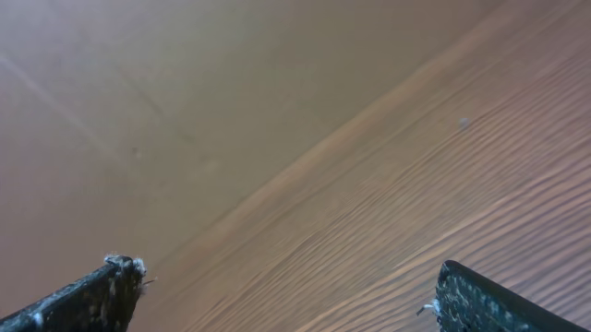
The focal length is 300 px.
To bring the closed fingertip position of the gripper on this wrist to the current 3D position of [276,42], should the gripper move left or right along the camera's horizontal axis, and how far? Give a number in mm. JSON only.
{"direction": "left", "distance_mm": 30}

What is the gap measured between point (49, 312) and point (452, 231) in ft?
0.976

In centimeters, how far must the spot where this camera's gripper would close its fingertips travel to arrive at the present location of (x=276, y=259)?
35.0

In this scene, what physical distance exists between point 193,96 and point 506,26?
0.558 metres

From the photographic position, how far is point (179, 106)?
0.579 m

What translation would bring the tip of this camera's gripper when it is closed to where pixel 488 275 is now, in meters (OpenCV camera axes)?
(0.153, 0.051, 0.137)

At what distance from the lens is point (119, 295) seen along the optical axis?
8.1 cm

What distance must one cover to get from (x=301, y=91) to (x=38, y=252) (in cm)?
68.9

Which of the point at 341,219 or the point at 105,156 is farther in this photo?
the point at 105,156

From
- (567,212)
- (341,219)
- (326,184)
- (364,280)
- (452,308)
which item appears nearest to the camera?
(452,308)

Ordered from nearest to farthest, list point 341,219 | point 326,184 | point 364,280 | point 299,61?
point 364,280
point 341,219
point 326,184
point 299,61

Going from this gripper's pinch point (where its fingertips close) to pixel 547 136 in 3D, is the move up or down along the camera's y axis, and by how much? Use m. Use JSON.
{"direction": "up", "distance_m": 0.062}

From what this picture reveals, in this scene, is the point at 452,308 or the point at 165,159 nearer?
the point at 452,308

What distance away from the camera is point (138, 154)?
0.607 meters

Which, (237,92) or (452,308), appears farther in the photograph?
(237,92)

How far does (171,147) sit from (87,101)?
170 millimetres

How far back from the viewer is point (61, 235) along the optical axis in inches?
25.96

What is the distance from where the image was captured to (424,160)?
0.377 metres

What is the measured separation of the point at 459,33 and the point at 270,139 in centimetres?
42.4

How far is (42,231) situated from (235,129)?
0.486 meters

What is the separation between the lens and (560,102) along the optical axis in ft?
1.005

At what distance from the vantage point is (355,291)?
0.300 m

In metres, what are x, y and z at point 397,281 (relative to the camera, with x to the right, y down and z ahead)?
(0.098, 0.110, 0.279)

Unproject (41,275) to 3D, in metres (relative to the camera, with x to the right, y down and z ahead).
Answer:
(-0.589, 0.259, 0.694)

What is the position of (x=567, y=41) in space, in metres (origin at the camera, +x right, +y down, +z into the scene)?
(0.338, -0.151, 0.366)

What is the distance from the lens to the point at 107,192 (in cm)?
63.1

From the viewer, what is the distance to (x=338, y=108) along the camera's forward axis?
609 millimetres
